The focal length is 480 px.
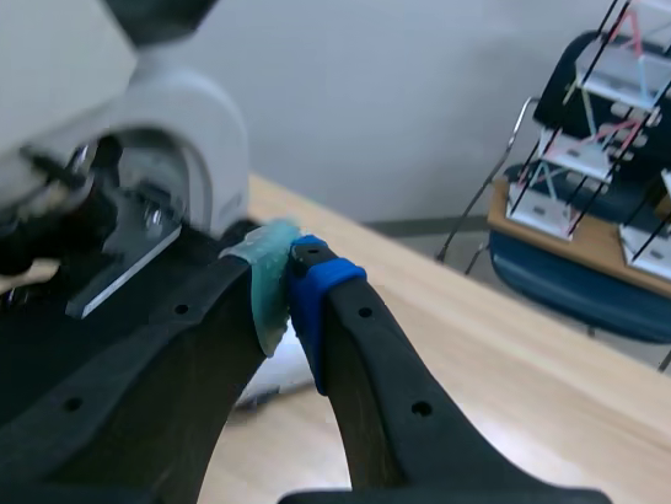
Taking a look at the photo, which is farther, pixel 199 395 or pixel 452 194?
pixel 452 194

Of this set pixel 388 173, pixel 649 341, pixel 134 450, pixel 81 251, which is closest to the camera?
pixel 134 450

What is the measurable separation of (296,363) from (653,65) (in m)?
1.150

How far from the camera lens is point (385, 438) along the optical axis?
6.3cm

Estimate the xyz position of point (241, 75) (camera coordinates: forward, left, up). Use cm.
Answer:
(118.5, 23.4, 43.9)

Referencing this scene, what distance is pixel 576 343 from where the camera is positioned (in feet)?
1.699

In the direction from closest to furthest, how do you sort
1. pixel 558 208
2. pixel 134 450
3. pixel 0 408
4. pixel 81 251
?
1. pixel 134 450
2. pixel 0 408
3. pixel 81 251
4. pixel 558 208

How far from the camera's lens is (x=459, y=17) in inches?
45.95

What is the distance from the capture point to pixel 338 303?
9.4cm

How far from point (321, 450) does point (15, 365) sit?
0.822 feet

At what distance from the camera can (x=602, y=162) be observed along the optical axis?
1.072 m

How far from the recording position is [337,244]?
558mm

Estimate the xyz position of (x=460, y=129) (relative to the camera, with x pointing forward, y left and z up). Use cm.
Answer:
(141.9, -36.9, 36.3)

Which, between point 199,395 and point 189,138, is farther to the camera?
point 189,138

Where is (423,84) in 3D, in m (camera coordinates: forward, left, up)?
(1.301, -0.239, 0.457)

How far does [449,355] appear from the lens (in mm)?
476

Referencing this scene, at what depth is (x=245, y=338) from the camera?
0.108 metres

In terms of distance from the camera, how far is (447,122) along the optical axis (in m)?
1.398

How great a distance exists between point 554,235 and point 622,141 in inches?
11.65

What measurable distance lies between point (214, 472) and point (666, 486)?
389 millimetres

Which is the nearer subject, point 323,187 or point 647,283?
point 647,283

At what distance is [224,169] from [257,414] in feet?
0.705

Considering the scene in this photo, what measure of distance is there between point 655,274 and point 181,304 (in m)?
1.259
